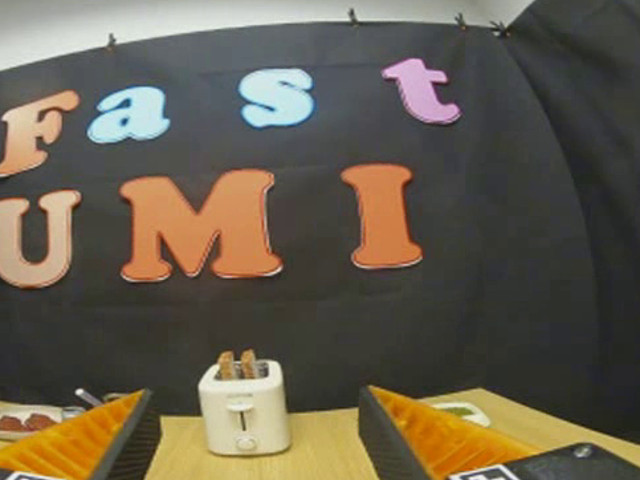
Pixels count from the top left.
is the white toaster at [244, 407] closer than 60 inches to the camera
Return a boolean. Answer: True
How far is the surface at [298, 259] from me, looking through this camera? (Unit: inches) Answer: 37.1
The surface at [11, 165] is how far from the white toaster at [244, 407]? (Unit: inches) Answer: 40.9
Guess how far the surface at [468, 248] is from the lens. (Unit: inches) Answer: 36.8
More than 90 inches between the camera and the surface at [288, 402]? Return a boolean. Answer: False
